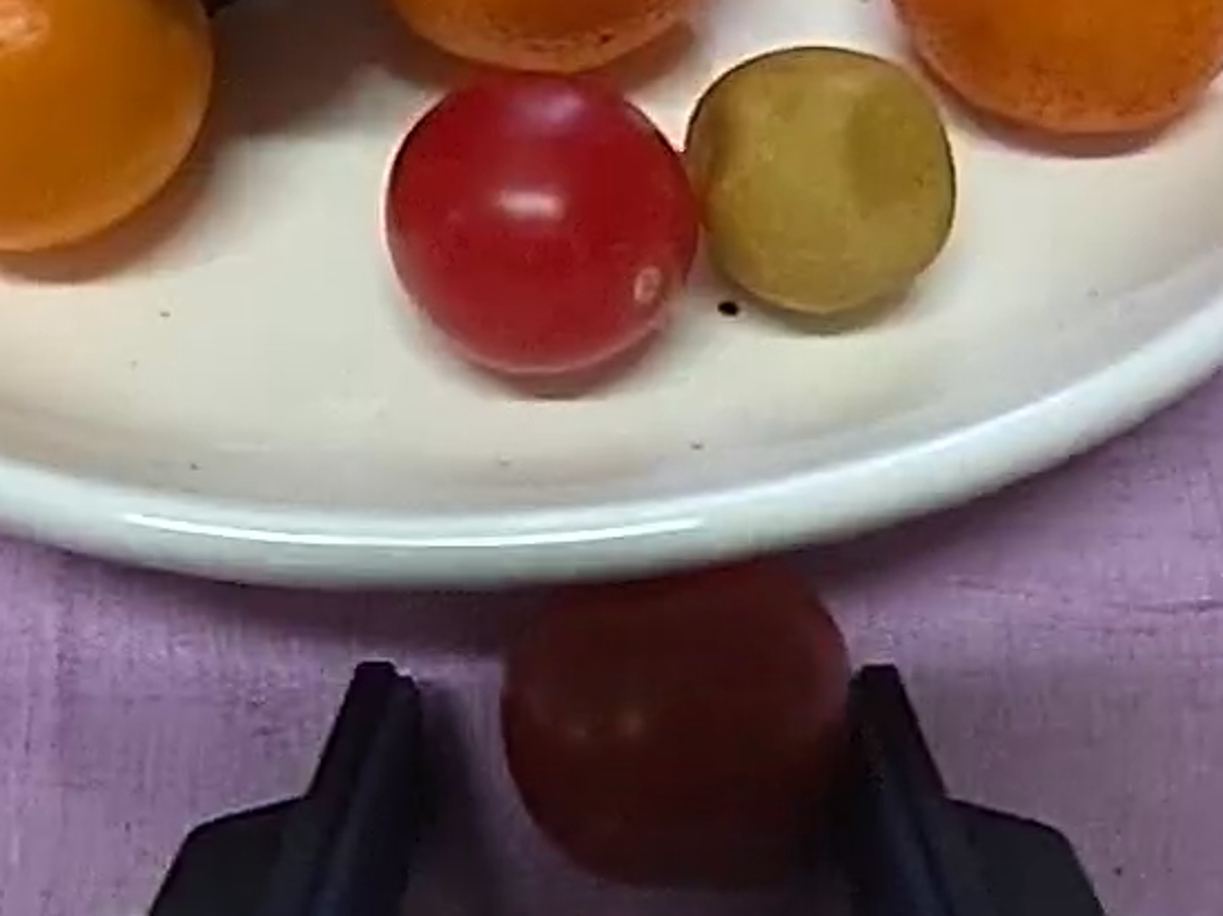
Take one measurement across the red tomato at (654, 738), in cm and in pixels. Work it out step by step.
Real span ≈ 2.8 cm
Endpoints: (503, 760), (847, 711)
Apparent span = √((847 − 503)² + (760 − 711)²) = 347 px
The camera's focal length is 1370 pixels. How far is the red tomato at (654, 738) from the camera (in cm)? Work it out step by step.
Depth = focal length × real span / apparent span = 1370 × 2.8 / 347 = 11.1 cm
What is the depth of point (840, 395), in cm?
13.5
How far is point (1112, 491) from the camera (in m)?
0.14
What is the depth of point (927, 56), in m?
0.15
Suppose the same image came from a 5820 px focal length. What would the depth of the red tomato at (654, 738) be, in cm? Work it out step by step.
Depth = focal length × real span / apparent span = 5820 × 2.8 / 347 = 47.0 cm
